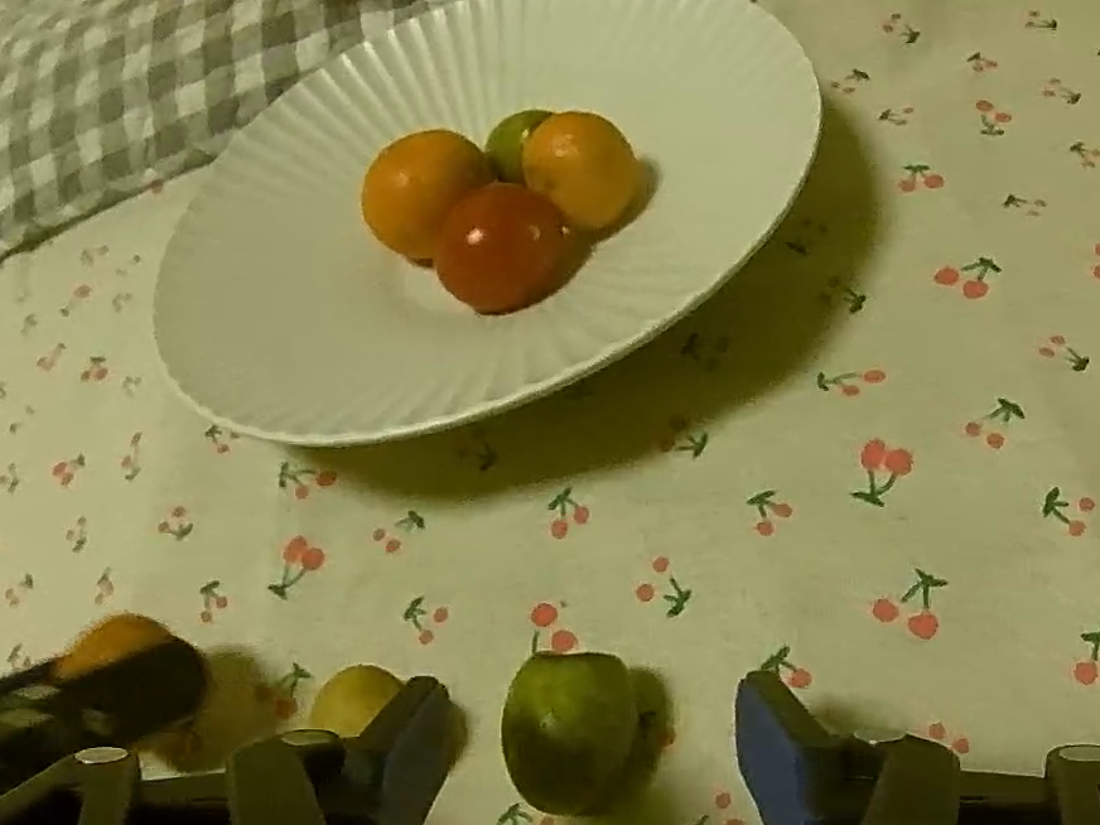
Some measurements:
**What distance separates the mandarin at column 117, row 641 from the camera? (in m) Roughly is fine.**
About 0.18 meters.

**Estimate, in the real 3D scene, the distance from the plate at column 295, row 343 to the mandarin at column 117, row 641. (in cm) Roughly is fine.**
About 11 centimeters.

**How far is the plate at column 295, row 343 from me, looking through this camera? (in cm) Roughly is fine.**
About 27 centimeters.

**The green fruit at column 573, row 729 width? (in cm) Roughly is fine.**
About 3 centimeters.

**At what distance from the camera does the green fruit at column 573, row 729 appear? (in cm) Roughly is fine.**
About 18 centimeters.

